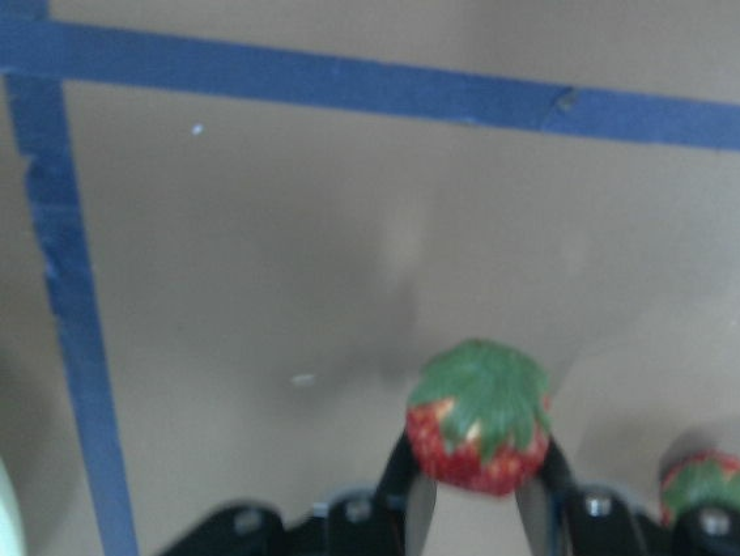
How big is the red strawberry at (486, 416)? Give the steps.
Actual span ≈ 3.1 cm
Edges: (409, 397), (547, 432)
Span in pixels = √((547 − 409)² + (432 − 397)²) = 142 px
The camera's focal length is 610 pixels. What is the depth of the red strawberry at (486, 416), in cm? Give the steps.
Depth = focal length × actual span / span in pixels = 610 × 3.1 / 142 = 13.3 cm
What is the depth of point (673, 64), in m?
0.121
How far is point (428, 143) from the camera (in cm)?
12.4
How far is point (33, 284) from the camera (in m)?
0.130
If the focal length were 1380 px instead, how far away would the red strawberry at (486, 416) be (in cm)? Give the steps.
Depth = focal length × actual span / span in pixels = 1380 × 3.1 / 142 = 30.1 cm
